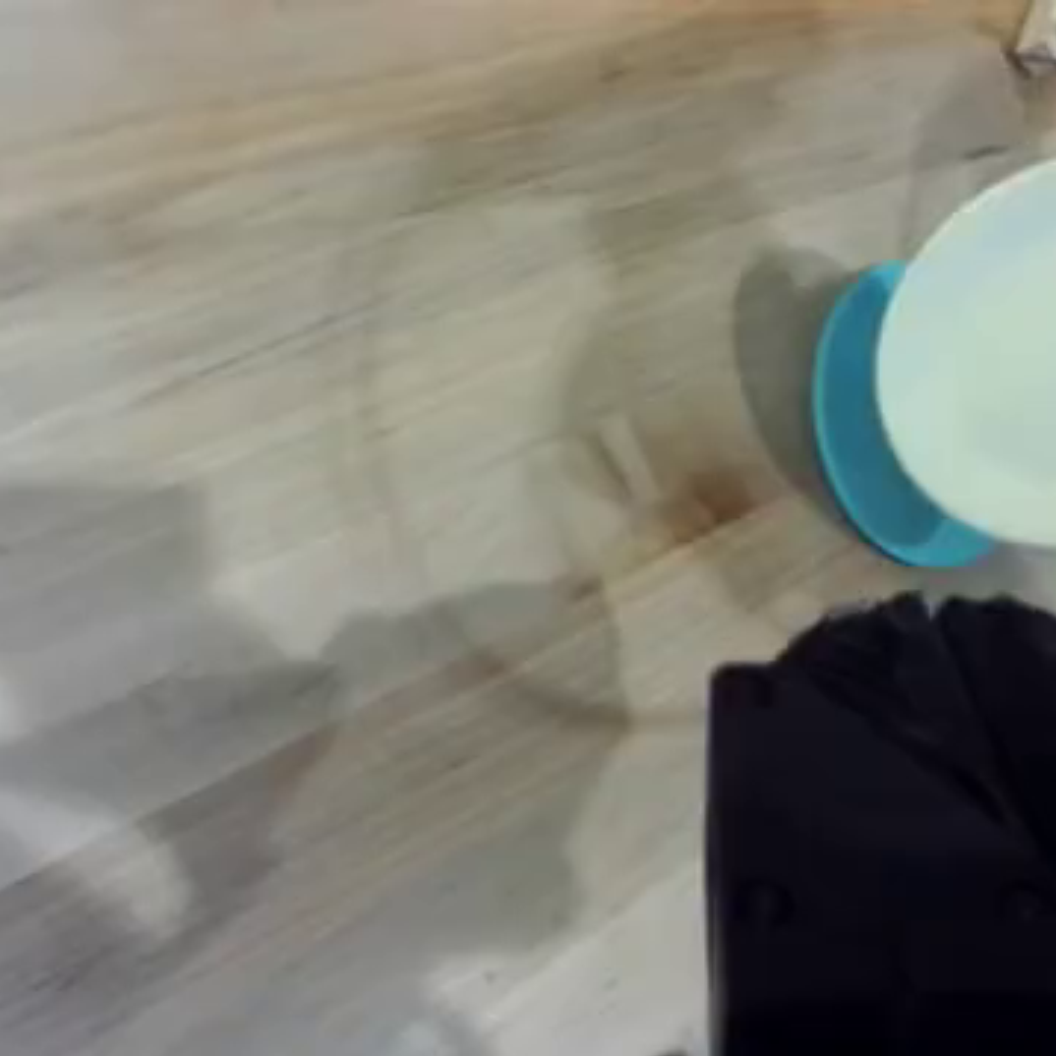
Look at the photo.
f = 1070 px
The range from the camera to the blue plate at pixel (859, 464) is 37.9 cm.
